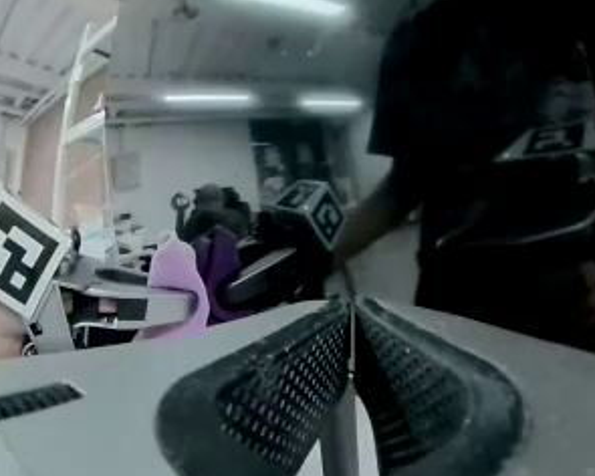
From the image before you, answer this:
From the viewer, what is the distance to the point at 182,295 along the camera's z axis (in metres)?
0.29

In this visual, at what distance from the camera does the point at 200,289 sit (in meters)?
0.30

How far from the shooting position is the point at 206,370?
7.8cm

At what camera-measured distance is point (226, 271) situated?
31.8cm

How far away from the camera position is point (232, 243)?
1.046 ft

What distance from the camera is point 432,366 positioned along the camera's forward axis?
0.259 ft

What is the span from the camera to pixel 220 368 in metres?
0.08

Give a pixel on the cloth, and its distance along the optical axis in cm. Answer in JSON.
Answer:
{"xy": [184, 285], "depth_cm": 29.5}

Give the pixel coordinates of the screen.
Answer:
[547, 134]
